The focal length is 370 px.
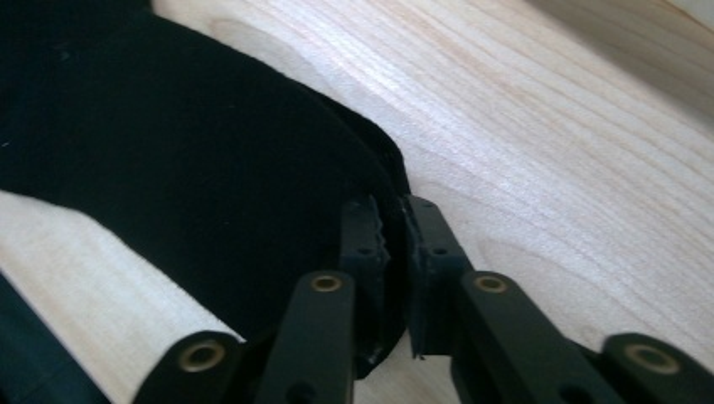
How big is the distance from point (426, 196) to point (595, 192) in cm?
5.2

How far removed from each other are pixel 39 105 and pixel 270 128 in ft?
0.32

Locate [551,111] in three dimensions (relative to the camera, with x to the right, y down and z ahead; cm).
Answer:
(6.3, -2.9, 11.6)

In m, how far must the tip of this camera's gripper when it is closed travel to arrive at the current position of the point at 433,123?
0.04

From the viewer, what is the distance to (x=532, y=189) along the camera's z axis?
0.381ft

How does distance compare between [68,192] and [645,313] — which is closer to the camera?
[645,313]

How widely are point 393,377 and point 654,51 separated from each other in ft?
0.43

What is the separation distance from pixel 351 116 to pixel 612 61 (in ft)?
0.28

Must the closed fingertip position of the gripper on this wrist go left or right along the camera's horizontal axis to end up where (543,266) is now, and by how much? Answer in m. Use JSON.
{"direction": "right", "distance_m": 0.050}

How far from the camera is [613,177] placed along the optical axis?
4.42 inches

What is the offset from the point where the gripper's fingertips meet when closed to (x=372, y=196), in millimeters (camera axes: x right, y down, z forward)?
(-4, -10, -11)

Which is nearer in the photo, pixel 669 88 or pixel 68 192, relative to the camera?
pixel 669 88

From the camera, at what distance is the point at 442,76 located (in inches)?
4.83

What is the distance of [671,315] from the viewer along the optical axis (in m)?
0.11

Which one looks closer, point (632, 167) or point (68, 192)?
point (632, 167)

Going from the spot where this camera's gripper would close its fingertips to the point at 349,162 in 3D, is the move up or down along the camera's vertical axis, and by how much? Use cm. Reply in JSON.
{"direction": "up", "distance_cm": 2.0}

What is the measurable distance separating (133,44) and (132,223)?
0.07 meters

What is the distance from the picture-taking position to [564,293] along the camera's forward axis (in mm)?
113

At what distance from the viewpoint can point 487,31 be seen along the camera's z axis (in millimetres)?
121

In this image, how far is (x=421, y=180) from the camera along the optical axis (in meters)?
0.12

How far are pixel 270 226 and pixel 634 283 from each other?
113mm

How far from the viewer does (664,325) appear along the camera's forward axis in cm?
10.8

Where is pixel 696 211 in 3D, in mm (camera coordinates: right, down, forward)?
(101, 2, 108)

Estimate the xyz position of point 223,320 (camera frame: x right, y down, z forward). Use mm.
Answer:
(-43, 38, 118)

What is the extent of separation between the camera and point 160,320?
13.5 centimetres
